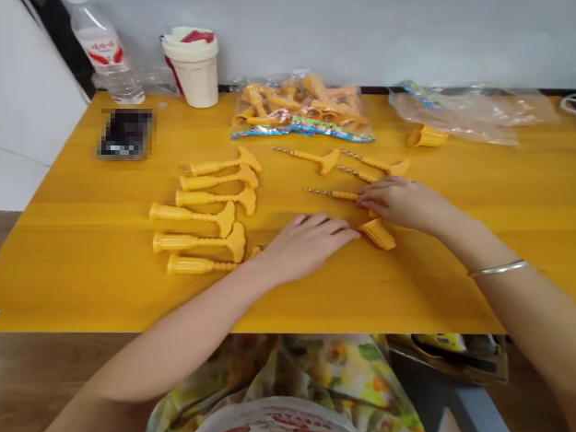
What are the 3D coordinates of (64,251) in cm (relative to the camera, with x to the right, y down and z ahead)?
(-29.9, 6.3, 36.3)

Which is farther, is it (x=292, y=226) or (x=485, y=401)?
(x=485, y=401)

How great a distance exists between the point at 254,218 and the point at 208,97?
339 millimetres

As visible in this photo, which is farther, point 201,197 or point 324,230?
point 201,197

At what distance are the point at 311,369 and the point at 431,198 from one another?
0.416 metres

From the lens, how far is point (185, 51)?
1.431 feet

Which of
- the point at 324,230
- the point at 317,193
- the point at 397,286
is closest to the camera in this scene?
the point at 324,230

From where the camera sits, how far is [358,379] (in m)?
0.489

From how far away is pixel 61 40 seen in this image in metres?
0.454

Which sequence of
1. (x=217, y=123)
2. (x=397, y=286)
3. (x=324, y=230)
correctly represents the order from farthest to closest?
(x=217, y=123) > (x=397, y=286) > (x=324, y=230)

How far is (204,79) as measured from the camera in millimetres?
489

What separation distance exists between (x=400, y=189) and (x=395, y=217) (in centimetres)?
4.7

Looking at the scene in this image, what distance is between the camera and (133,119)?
61.8 centimetres

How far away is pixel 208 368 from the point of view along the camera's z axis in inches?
18.40

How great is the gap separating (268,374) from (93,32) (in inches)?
29.14

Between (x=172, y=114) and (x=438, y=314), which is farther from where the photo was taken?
(x=172, y=114)

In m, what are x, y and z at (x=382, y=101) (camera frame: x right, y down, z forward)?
(0.200, -0.326, 0.640)

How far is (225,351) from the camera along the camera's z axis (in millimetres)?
494

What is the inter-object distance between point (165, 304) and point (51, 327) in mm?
141

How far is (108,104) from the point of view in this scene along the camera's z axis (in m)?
0.534

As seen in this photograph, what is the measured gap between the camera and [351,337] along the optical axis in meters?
0.525

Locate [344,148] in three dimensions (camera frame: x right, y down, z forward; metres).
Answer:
(0.097, -0.155, 0.511)

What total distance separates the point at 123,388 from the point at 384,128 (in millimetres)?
632
